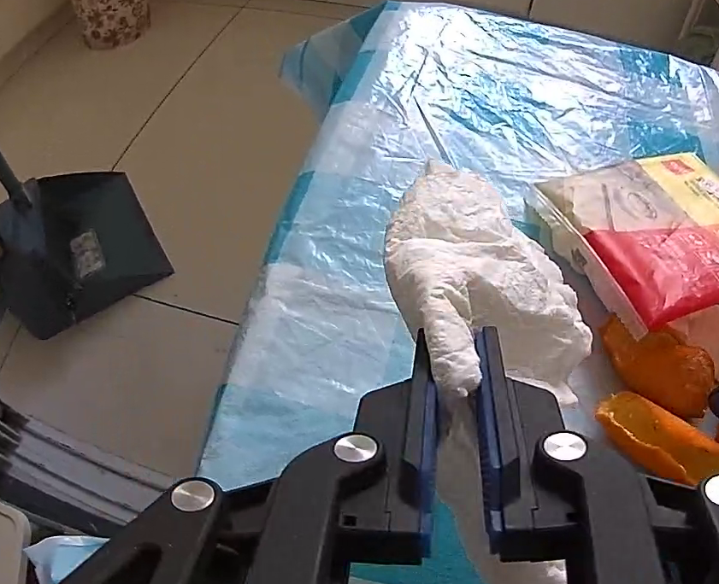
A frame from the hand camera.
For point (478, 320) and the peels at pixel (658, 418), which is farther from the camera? peels at pixel (658, 418)
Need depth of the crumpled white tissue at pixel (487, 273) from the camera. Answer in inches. 4.9
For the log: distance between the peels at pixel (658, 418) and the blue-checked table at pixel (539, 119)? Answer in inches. 7.5
